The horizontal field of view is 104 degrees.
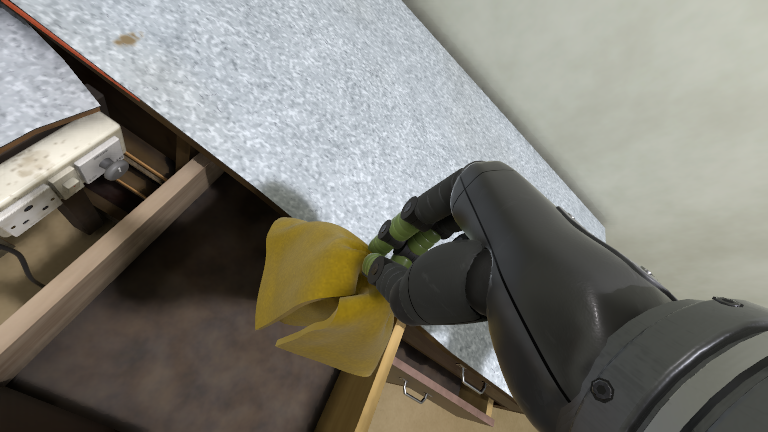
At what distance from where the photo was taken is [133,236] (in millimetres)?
333

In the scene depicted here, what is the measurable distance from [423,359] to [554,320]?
31.58 inches

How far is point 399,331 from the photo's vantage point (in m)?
0.47

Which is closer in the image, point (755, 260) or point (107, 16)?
point (107, 16)

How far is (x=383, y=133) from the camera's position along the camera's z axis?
47.4 cm

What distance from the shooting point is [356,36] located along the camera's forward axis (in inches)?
20.02

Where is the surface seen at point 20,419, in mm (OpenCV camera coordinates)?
(-319, 179, 265)

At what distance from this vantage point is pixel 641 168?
2.330 feet

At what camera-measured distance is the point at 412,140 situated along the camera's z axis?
50.7 cm

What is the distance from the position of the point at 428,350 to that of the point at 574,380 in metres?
0.59

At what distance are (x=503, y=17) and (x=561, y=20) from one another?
0.341 feet

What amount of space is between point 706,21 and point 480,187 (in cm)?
68.8

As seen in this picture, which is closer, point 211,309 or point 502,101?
point 211,309

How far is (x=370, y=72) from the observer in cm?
50.1

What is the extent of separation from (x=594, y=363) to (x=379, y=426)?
1287 mm

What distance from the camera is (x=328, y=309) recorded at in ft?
0.82

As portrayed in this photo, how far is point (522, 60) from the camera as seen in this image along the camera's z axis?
63.7 centimetres

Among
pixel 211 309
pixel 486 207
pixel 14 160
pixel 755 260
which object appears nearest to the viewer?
pixel 486 207

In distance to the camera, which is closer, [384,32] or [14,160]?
[14,160]

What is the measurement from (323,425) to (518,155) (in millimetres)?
654

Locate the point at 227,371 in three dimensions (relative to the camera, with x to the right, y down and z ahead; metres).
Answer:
(-0.218, 0.217, 0.421)

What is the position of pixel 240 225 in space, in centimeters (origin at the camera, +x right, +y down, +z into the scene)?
(-23.2, 1.5, 48.9)

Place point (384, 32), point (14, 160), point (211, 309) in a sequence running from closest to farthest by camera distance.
point (14, 160), point (211, 309), point (384, 32)
